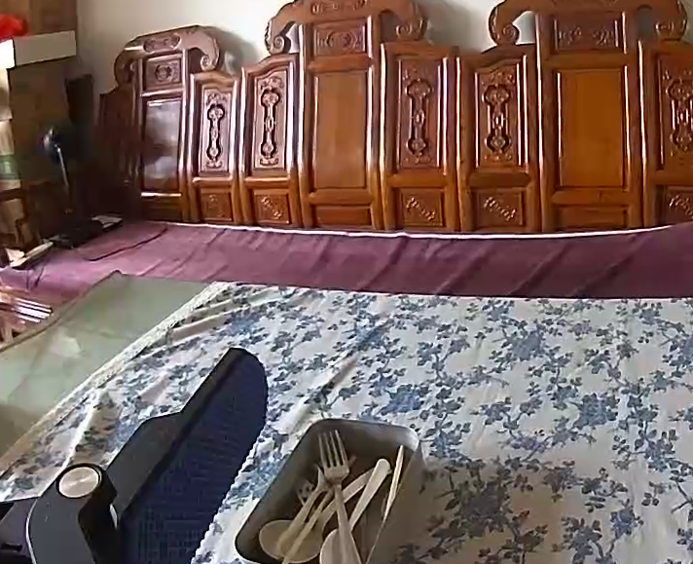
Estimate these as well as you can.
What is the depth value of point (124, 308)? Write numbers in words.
One hundred ten centimetres
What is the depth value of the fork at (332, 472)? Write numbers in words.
Sixty centimetres
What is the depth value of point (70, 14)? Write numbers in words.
Two hundred nine centimetres
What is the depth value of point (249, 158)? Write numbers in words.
One hundred eighty-five centimetres
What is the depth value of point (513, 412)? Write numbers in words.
Sixty-seven centimetres
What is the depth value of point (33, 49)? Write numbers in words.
One hundred eighty-eight centimetres
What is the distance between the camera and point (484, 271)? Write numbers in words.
One hundred thirty centimetres
